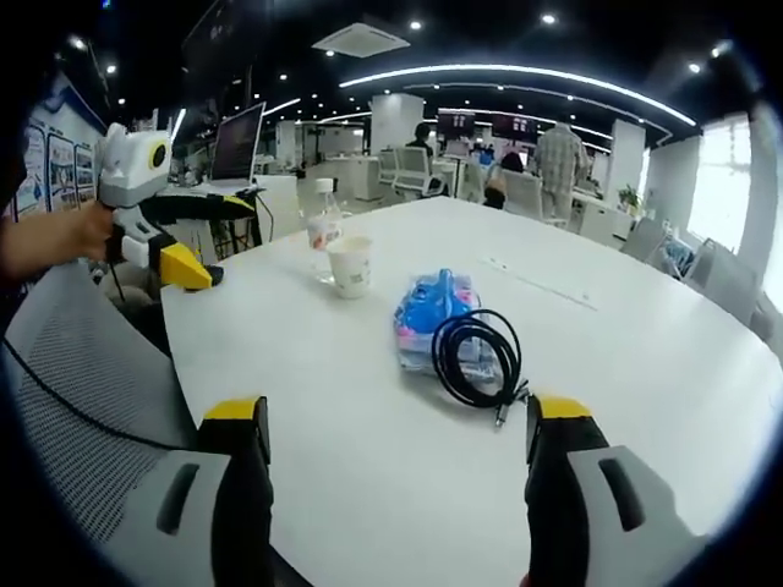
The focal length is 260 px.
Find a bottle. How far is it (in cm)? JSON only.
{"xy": [324, 226], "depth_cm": 39.7}
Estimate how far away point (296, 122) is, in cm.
496.5
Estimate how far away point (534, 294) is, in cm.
44.4
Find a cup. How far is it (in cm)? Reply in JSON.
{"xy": [340, 251], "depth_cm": 40.2}
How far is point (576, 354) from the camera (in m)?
0.303
